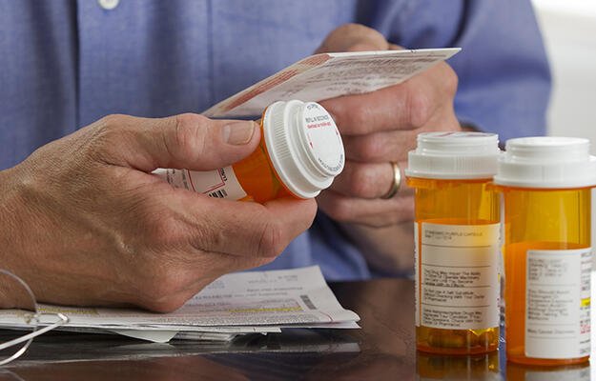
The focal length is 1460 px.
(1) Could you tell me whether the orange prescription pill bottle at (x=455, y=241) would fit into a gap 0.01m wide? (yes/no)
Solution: no
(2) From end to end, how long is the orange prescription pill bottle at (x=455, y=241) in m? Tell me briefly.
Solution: around 0.089m
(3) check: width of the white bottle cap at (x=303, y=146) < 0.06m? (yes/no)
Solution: yes
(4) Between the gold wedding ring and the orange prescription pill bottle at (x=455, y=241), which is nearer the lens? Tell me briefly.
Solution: Closer: the orange prescription pill bottle
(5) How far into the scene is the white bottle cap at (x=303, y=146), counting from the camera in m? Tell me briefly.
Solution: Its depth is about 0.588m.
